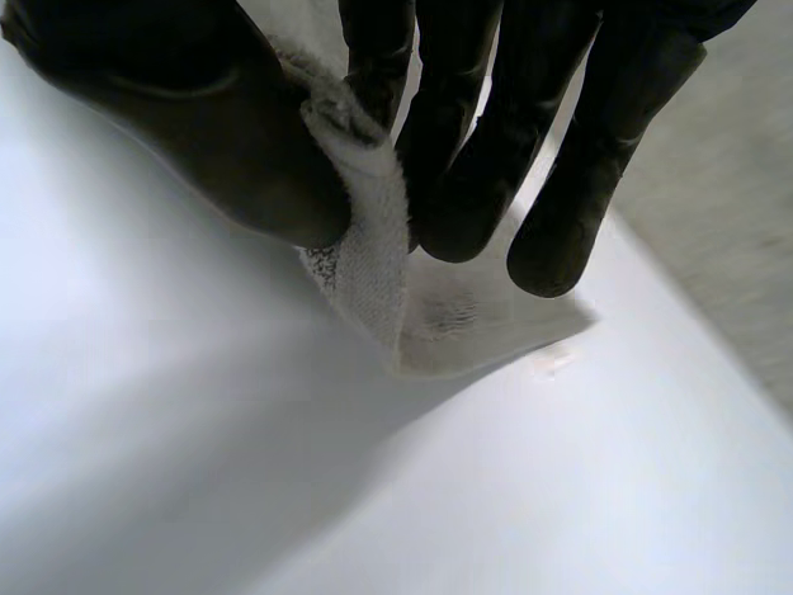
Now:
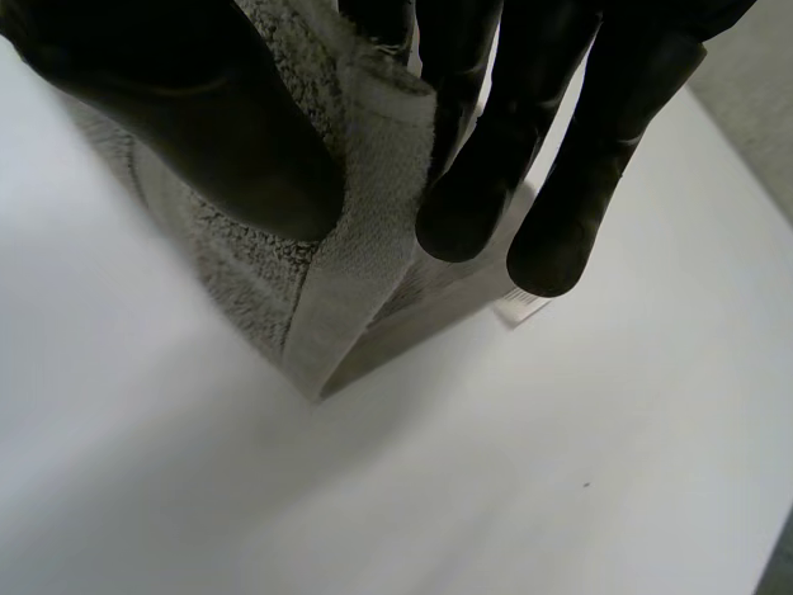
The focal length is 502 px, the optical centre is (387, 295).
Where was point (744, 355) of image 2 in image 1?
[736, 530]
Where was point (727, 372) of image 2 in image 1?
[727, 557]
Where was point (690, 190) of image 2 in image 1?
[645, 334]
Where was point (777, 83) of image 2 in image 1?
[703, 225]
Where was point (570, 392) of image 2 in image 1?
out of view
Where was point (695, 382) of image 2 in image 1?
[701, 581]
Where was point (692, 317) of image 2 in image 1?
[679, 492]
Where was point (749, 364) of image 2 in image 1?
[743, 541]
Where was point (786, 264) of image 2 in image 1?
[742, 405]
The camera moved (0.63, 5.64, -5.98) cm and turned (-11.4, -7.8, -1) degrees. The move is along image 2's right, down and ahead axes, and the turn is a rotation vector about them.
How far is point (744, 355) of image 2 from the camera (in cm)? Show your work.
Same point in image 1: (736, 530)
Lens distortion: small
Corrected for the turn = (736, 530) rotated by (11.4, 7.8, 1) degrees = (813, 442)
Shift in y = 442 - 355 = 87 px
Pixels from centre = 442 - 295 = 147 px
Depth = (focal length * move down - pixels from centre * move ahead) / shift = (502 * 5.64 - 147 * (-5.98)) / 87 = (2831.28 - (-879.06)) / 87 = 3710.34 / 87 = 42.6 cm
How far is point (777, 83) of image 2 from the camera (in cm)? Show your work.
Same point in image 1: (703, 225)
Lens distortion: small
Corrected for the turn = (703, 225) rotated by (11.4, 7.8, 1) degrees = (831, 112)
Shift in x = 831 - 777 = 54 px
Pixels from centre = 831 - 387 = 444 px
Depth = (focal length * move right - pixels from centre * move ahead) / shift = (502 * 0.63 - 444 * (-5.98)) / 54 = (316.26 - (-2655.12)) / 54 = 2971.38 / 54 = 55.0 cm
